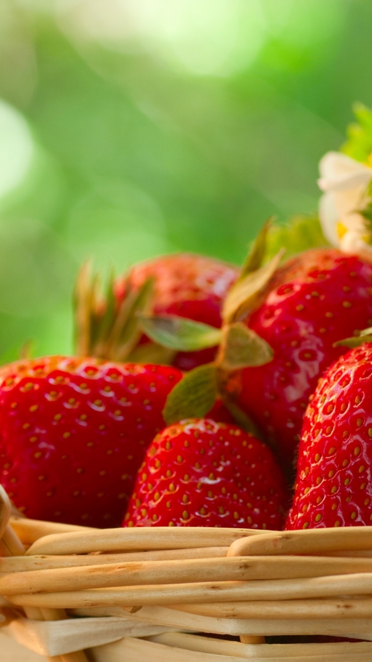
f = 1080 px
The camera depth at the strawberry located at (207, 480) is 17.7 cm.
The depth of the bamboo strip located at (138, 540) is 15.9 cm.
Judging by eye, the green strawberry calyx located at (227, 340) is 20.2 cm from the camera.
